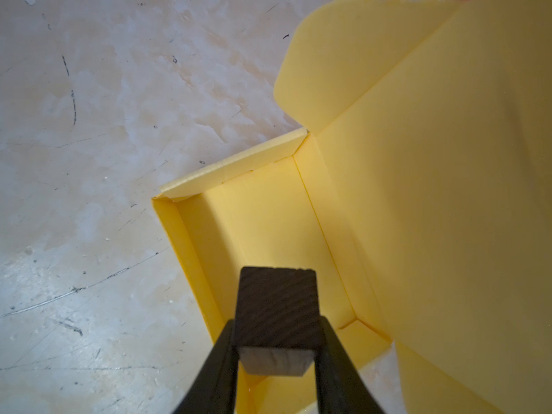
Side of the gripper the pale yellow thin-cardboard paper box at (390, 161) is on (as seen in the image): right
Which way the pale yellow thin-cardboard paper box at (390, 161) moves to reach the small dark brown block at (278, 335), left or right in the image: left.
Considering only the image's vertical axis, the way the small dark brown block at (278, 335) lies from the pale yellow thin-cardboard paper box at (390, 161) is down.
